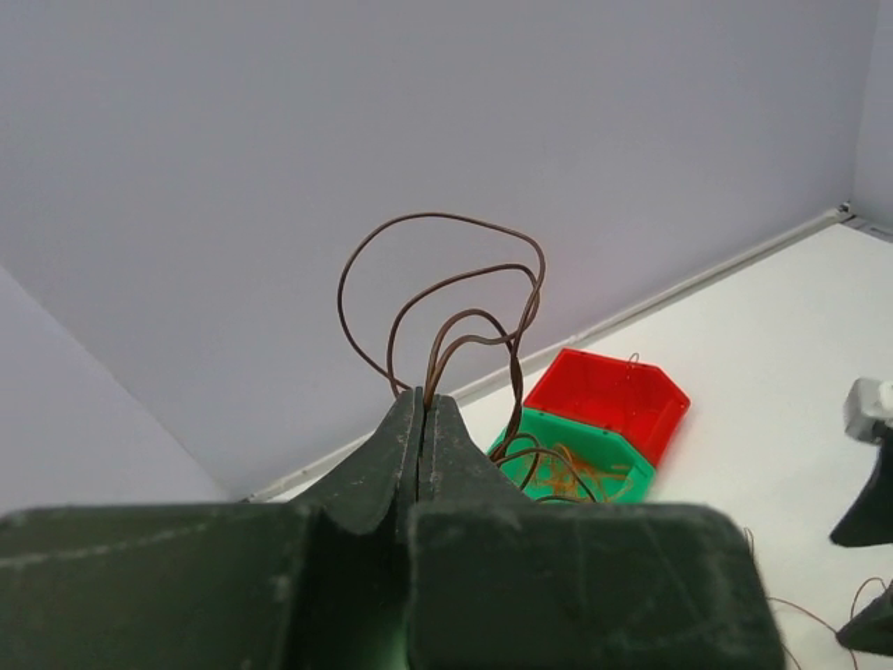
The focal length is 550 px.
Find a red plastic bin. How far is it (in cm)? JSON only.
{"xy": [628, 398], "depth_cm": 75.4}
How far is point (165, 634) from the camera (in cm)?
2.9
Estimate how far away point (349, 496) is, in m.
0.08
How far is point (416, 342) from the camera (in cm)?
83.9
